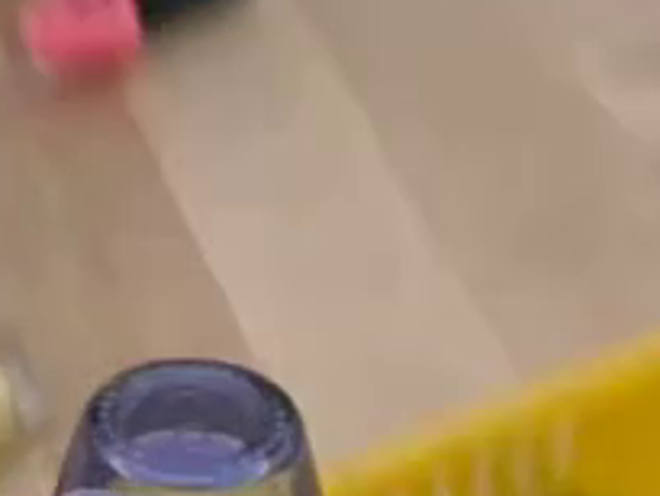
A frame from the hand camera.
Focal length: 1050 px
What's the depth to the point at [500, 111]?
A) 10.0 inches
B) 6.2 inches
A
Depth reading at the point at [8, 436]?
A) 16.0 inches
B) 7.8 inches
B
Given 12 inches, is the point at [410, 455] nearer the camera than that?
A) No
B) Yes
B
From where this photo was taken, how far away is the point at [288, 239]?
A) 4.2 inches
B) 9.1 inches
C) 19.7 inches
B
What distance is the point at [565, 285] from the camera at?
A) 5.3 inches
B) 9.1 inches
B
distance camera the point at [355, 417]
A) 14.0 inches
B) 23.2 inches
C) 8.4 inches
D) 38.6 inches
C
